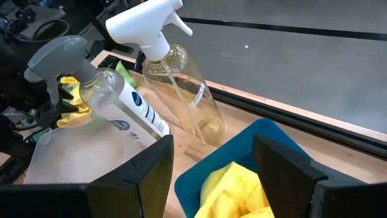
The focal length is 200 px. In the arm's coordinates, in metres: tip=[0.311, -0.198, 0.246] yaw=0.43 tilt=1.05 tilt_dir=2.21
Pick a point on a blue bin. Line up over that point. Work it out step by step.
Blue bin: at (272, 130)
Going straight down, the gripper lands at: (256, 209)
Error right in the picture ≈ 0.044 m
Error up in the picture ≈ 0.114 m
Picture right, in the arm's axes = (cos(yaw), sin(yaw)) = (cos(0.43), sin(0.43)) = (0.909, 0.417)
Picture up, in the arm's axes = (-sin(yaw), cos(yaw)) = (-0.417, 0.909)
Move = error right × picture right + error up × picture up = 0.044 × (0.909, 0.417) + 0.114 × (-0.417, 0.909) = (-0.008, 0.122) m
Goal = tip + move = (0.311, -0.198) + (-0.008, 0.122) = (0.303, -0.076) m
Distance to move = √((-0.008)² + 0.122²) = 0.122 m
Lined up before moving (within 0.02 m)? 0.122 ≥ 0.02, so no
